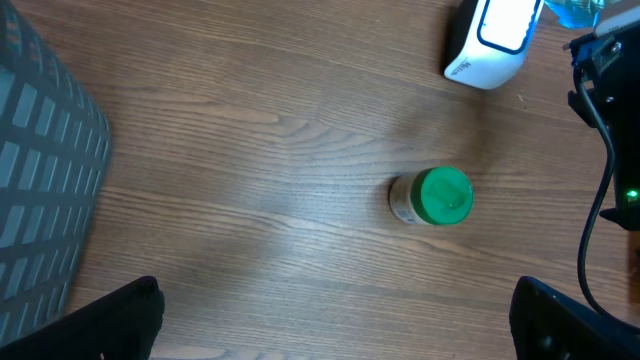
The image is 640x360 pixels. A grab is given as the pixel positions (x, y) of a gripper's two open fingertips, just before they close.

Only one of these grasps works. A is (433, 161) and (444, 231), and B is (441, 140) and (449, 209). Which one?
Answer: A

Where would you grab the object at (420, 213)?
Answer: [[426, 161], [436, 233]]

